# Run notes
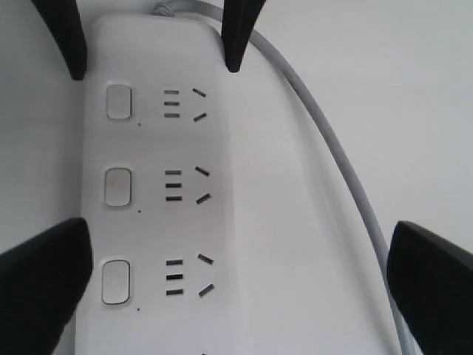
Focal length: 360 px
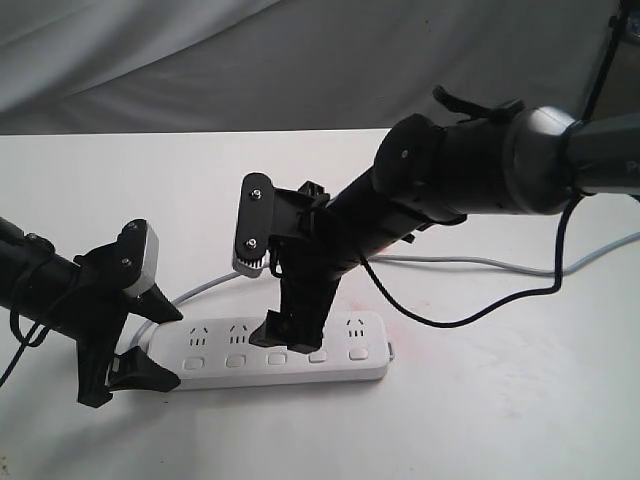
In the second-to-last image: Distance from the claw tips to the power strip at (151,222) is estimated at 6.3 centimeters.
